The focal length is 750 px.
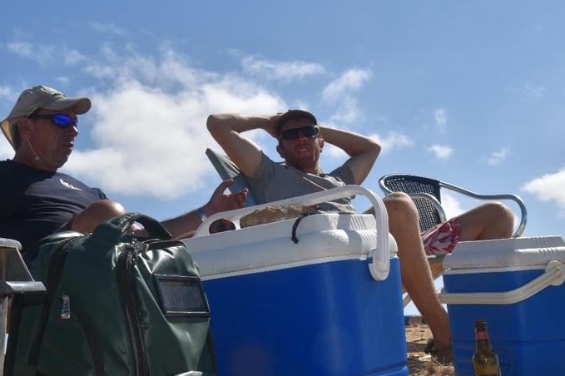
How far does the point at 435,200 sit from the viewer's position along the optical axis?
18.2 ft

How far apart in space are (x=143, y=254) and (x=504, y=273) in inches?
73.8

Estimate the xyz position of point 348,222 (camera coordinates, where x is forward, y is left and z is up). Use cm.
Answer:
(237, -21, -11)

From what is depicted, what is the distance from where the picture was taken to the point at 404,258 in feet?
11.6

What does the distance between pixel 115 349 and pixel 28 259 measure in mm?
401

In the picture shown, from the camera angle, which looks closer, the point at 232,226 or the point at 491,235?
the point at 232,226

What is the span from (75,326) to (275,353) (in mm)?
668

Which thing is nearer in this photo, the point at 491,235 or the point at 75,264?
the point at 75,264

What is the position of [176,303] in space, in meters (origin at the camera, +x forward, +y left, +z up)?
(2.06, 0.29, -0.32)

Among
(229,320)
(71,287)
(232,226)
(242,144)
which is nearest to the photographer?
(71,287)

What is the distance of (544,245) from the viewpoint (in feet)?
11.1

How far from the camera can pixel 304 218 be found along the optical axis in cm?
230

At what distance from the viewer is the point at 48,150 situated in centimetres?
331

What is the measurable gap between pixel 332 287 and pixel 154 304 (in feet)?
1.89

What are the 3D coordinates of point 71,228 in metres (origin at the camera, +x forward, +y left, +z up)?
(2.72, 0.77, -0.15)

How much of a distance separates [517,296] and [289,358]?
1401 mm

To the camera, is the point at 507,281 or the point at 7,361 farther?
the point at 507,281

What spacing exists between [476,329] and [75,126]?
1987mm

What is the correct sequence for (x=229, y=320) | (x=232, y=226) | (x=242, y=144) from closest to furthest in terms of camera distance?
(x=229, y=320), (x=232, y=226), (x=242, y=144)

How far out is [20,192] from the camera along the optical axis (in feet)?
9.83

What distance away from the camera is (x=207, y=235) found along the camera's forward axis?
8.37ft

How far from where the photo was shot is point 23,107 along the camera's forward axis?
331 centimetres

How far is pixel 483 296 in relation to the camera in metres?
3.34
